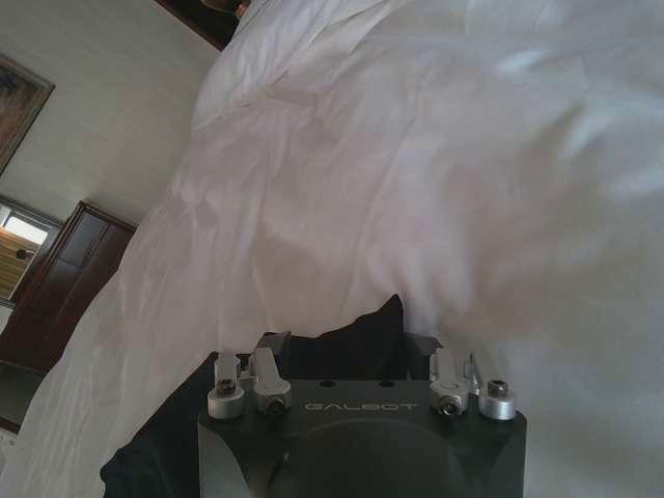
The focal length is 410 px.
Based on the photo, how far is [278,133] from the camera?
1.715ft

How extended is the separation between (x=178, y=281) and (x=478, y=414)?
1.693 feet

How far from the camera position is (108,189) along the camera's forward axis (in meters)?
3.090

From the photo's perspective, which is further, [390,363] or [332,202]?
[332,202]

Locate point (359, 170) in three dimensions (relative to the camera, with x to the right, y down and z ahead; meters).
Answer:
(0.023, -0.058, 0.290)

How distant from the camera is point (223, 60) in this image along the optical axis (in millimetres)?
1004

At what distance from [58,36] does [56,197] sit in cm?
111.9

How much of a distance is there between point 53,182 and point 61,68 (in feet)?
2.621

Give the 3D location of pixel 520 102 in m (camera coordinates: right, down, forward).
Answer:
(0.100, -0.078, 0.210)

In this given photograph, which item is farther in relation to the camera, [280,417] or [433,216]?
[433,216]

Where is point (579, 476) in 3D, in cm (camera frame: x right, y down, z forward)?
(8.0, 7.1, 12.7)

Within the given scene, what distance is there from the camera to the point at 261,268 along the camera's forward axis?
0.380 meters

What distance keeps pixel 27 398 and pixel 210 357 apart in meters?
3.064

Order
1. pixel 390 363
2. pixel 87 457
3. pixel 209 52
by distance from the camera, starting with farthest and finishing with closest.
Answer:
pixel 209 52 → pixel 87 457 → pixel 390 363

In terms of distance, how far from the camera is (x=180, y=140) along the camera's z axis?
326.5cm

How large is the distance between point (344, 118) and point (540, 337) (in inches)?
9.59

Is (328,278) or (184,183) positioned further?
(184,183)

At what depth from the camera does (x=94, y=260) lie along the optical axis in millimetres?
2714

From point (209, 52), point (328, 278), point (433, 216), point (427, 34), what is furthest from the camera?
point (209, 52)

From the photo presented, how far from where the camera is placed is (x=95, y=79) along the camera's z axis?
294.7 cm

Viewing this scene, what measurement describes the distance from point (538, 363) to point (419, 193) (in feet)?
0.388

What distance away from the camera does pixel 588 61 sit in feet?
0.633

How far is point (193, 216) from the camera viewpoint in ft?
2.320
